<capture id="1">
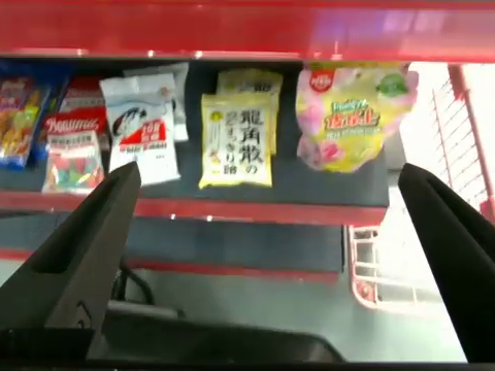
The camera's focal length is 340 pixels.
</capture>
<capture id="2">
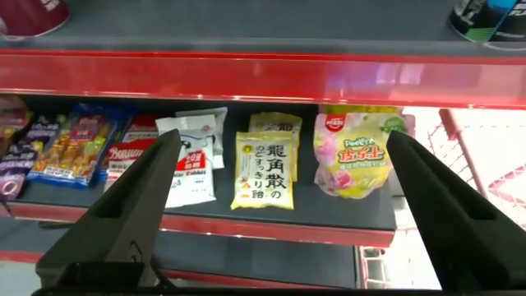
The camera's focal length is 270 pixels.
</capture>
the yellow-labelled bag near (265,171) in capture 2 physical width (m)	0.124
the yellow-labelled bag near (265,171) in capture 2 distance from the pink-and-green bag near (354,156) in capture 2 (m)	0.198
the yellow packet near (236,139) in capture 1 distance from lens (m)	0.631
